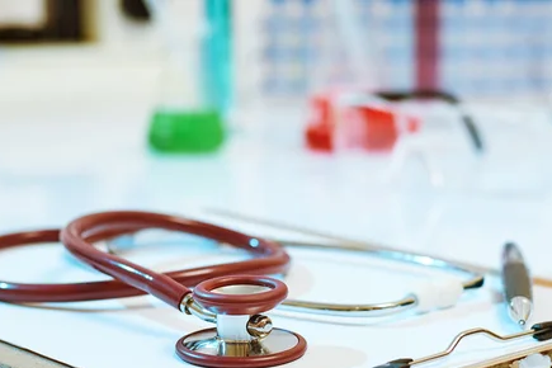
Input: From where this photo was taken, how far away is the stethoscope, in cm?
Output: 68 cm.
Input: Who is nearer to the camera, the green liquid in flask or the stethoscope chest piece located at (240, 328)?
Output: The stethoscope chest piece.
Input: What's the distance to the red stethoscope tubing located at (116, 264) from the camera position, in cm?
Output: 74 cm.
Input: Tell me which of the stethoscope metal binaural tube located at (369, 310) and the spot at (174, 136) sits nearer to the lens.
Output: The stethoscope metal binaural tube located at (369, 310).
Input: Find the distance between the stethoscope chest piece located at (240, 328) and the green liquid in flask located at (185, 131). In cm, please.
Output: 74 cm.
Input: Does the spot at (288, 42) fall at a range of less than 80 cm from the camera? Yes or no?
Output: No.
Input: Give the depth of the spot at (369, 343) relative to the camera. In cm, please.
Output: 71 cm.
